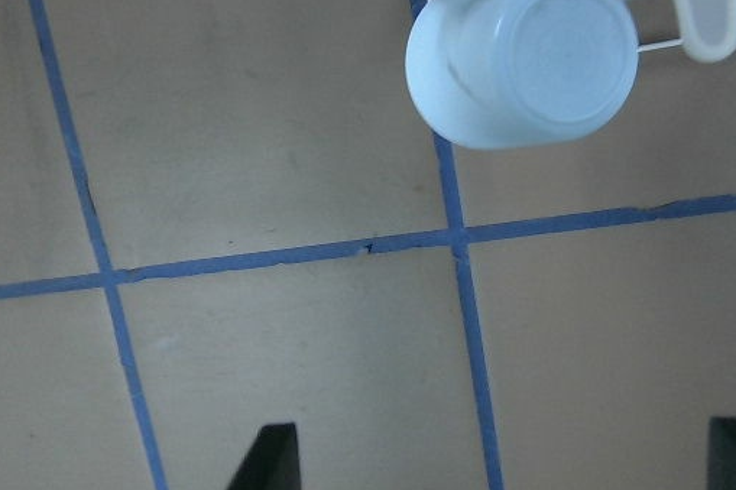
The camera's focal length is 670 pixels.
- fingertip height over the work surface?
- approximately 9.6 inches
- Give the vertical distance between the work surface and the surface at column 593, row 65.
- approximately 5.9 inches
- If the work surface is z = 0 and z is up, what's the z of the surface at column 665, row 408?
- approximately 0.0 inches
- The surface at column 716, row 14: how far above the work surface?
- approximately 6.1 inches
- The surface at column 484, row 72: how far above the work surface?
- approximately 6.3 inches
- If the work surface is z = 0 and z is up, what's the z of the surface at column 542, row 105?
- approximately 6.3 inches
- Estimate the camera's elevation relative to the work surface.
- approximately 15.3 inches
